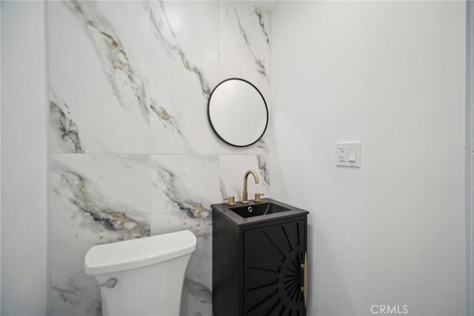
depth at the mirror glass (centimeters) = 137.1
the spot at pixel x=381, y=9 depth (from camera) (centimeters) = 88.9
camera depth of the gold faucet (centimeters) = 130.8
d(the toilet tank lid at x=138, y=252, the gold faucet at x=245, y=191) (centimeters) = 63.3
